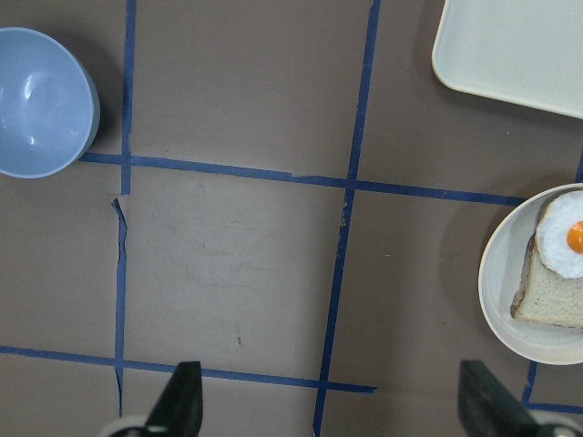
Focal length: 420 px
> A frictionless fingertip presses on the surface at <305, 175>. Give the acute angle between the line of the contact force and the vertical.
about 0 deg
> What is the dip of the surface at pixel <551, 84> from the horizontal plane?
about 1 deg
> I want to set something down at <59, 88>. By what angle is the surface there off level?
about 3 deg
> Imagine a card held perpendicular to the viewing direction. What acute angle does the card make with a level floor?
about 11 deg
